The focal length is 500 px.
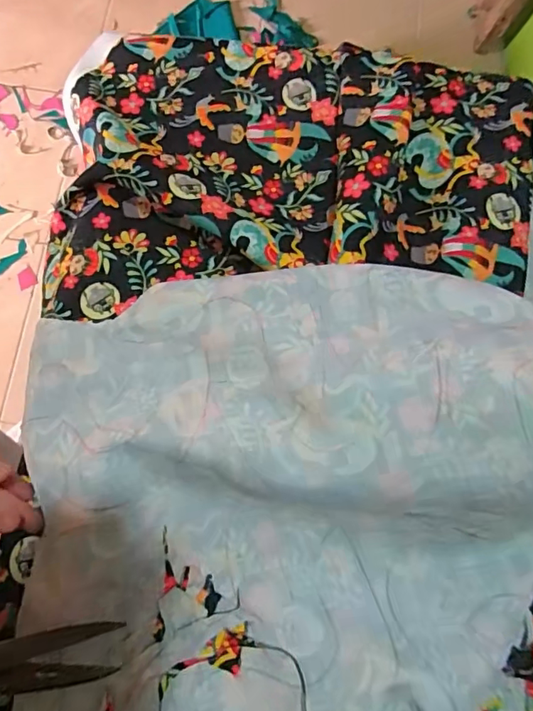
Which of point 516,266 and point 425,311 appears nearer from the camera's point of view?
point 425,311

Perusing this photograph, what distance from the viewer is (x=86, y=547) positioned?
290mm

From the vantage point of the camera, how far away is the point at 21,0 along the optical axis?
3.799ft

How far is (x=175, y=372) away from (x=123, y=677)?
0.579 ft

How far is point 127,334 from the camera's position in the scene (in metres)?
0.33

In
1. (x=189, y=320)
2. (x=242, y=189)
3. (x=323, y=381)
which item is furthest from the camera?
(x=242, y=189)

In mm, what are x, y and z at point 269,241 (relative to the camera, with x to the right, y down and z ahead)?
(0, -81, 340)

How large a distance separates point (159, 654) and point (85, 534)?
8.2 cm

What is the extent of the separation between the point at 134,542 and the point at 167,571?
0.094ft

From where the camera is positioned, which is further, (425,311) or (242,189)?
(242,189)

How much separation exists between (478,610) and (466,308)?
182mm

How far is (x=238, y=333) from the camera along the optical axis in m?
0.31

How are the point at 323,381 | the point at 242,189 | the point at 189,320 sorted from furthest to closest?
1. the point at 242,189
2. the point at 189,320
3. the point at 323,381

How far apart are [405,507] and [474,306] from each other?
128mm

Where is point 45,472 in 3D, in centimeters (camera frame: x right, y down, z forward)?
(-14.3, 7.2, 31.0)

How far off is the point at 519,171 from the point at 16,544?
1.433 ft

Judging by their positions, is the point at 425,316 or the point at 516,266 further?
the point at 516,266

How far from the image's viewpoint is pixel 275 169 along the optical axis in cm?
37.4

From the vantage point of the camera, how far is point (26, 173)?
1076 mm

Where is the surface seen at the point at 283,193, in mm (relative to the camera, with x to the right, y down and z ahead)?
(11, -126, 372)

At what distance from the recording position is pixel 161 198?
12.91 inches

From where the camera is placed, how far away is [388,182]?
347 mm

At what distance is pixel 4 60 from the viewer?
1.11 meters
